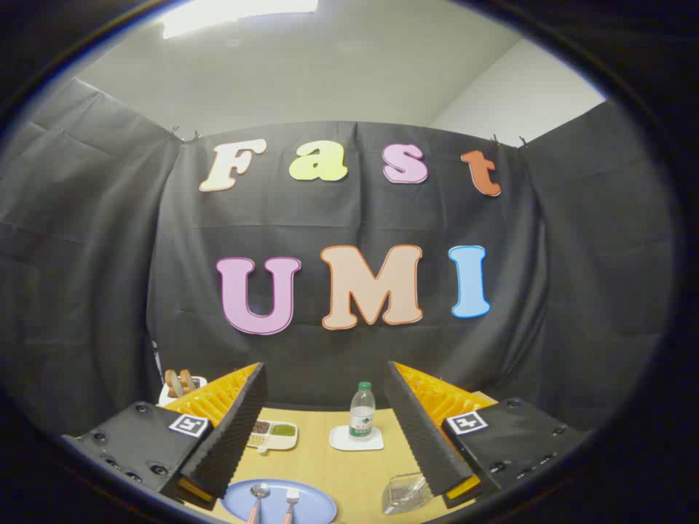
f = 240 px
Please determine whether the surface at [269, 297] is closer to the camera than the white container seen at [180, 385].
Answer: No
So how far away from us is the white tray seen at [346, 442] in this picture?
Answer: About 45.2 cm
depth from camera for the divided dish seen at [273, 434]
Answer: About 45.4 cm
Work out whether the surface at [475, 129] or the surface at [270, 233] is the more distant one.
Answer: The surface at [475, 129]
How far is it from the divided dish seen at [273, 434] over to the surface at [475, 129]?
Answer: About 211.9 cm
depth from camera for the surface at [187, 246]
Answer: About 78.5 cm
